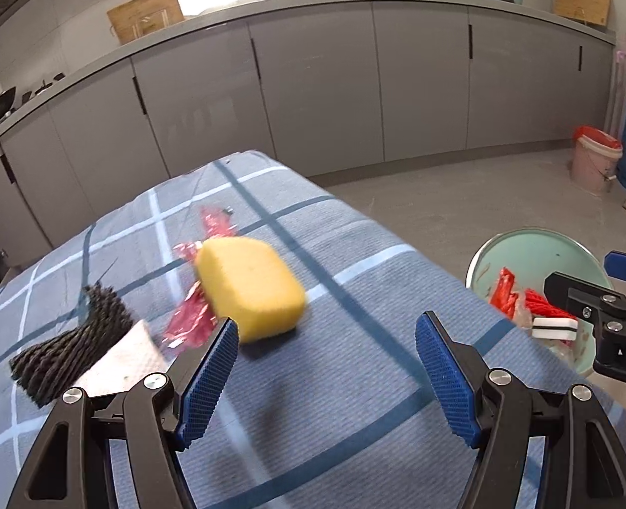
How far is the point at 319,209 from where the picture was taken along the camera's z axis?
0.29 meters

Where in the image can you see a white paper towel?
(122, 364)

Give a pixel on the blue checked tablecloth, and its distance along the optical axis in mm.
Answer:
(328, 412), 154 mm

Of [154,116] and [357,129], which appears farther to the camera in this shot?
[357,129]

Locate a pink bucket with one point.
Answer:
(593, 159)

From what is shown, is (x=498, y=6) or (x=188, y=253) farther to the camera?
(x=498, y=6)

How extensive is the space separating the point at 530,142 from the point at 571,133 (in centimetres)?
37.9

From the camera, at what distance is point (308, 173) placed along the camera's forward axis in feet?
3.91

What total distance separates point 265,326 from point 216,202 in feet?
0.69

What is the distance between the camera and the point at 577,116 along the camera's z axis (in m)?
1.13

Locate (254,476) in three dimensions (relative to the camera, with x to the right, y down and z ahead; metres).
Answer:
(-0.031, 0.117, 0.130)

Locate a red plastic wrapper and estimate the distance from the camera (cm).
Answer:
(190, 319), 17.7 cm

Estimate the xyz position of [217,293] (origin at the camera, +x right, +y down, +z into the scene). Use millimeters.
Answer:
(-55, 23, 173)

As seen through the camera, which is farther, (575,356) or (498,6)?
(498,6)

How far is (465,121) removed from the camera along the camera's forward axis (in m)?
1.12

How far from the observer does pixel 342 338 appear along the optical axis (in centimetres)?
18.9

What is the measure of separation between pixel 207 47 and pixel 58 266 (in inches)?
34.00

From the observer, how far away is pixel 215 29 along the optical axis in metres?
0.77

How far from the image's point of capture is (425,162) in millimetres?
1234

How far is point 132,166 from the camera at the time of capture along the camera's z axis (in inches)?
40.22

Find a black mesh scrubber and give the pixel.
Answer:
[72, 344]

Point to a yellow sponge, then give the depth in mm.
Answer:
(250, 287), 174 mm

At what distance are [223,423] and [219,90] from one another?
40.88 inches
